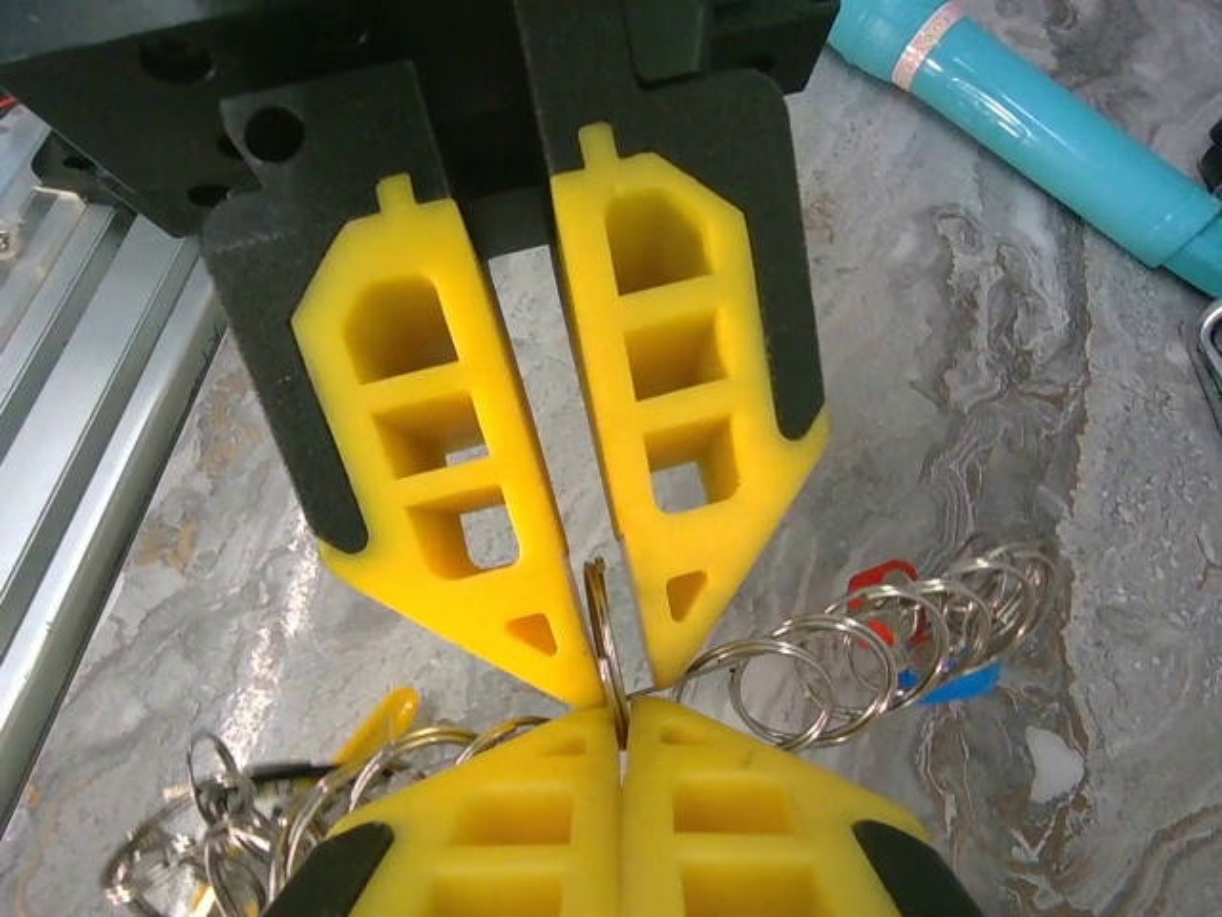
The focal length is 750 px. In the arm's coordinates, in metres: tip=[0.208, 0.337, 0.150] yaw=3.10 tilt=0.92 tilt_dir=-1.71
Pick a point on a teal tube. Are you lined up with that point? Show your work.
Teal tube: at (919, 46)
Going straight down, the gripper lands at: (563, 795)
Offset right in the image ≈ 0.147 m
Offset up in the image ≈ 0.290 m
Image right, in the arm's axes = (cos(yaw), sin(yaw)) = (cos(3.10), sin(3.10)) = (-0.999, 0.042)
Image up, in the arm's axes = (-sin(yaw), cos(yaw)) = (-0.042, -0.999)
Move = offset right · image right + offset up · image up = 0.147 · (-0.999, 0.042) + 0.290 · (-0.042, -0.999) = (-0.159, -0.284) m
New position = tip + move = (0.208, 0.337) + (-0.159, -0.284) = (0.049, 0.053) m
Distance to move = √((-0.159)² + (-0.284)²) = 0.325 m
Lined up (within 0.02 m)? 0.325 ≥ 0.02, so no
